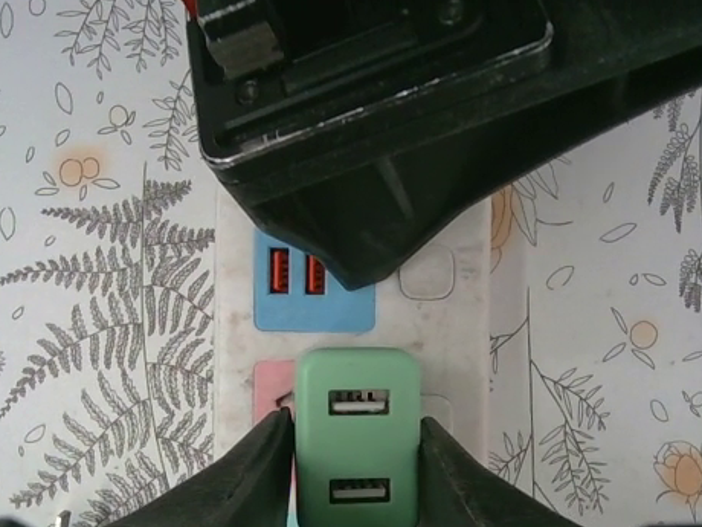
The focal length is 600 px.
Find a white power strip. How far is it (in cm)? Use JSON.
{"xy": [432, 306], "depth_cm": 16.8}
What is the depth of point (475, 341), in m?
0.169
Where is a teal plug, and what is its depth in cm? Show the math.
Position in the image: (357, 394)
Endpoints: (296, 446), (417, 446)
Size in pixels = 417 - 296 = 121 px
Actual size: about 2.5 cm
Depth = focal length * actual size / size in pixels = 600 * 2.5 / 121 = 12.4 cm
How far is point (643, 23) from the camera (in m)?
0.079
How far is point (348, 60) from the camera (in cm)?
8.4
